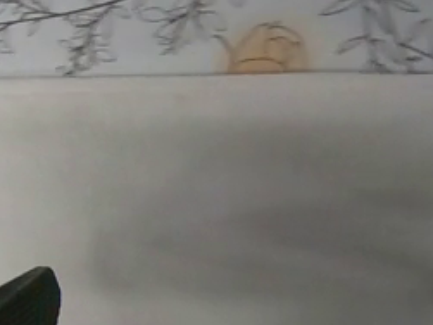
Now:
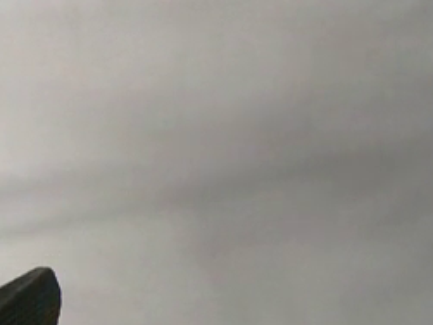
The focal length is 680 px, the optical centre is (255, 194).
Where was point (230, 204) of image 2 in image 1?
out of view
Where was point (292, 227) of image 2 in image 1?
out of view
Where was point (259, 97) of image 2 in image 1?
out of view
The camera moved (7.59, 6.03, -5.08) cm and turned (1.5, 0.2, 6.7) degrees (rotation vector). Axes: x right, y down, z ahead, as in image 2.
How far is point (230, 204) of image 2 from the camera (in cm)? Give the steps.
Match in image 1: out of view, so can't triangulate
Depth by eye ≈ 21.2 cm
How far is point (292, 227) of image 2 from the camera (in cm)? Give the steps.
Match in image 1: out of view, so can't triangulate
Depth by eye ≈ 21.0 cm
